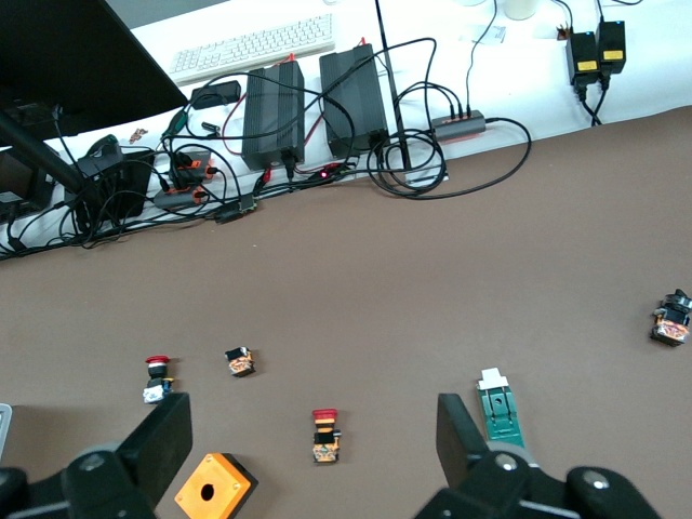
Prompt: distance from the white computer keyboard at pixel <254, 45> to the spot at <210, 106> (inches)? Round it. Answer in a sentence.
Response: The direct distance between the white computer keyboard at pixel <254, 45> and the spot at <210, 106> works out to 8 in.

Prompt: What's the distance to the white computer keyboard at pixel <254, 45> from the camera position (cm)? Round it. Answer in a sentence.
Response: Along the camera's viewing axis, the white computer keyboard at pixel <254, 45> is 104 cm out.

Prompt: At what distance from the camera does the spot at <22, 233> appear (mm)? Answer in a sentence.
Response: Measured from the camera, the spot at <22, 233> is 955 mm away.

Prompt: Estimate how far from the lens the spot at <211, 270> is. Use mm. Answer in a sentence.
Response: Looking through the camera, the spot at <211, 270> is about 815 mm away.

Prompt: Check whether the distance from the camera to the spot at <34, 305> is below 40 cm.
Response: no

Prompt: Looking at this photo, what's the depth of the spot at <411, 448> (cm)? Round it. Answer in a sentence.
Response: Measured from the camera, the spot at <411, 448> is 61 cm away.

